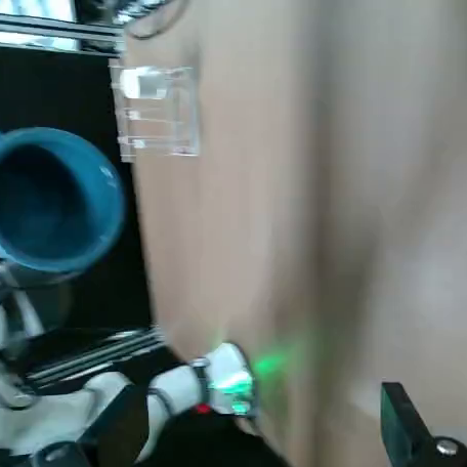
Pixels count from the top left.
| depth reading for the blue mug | 27.2cm |
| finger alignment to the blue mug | 16.2cm to the left; 7.7cm up |
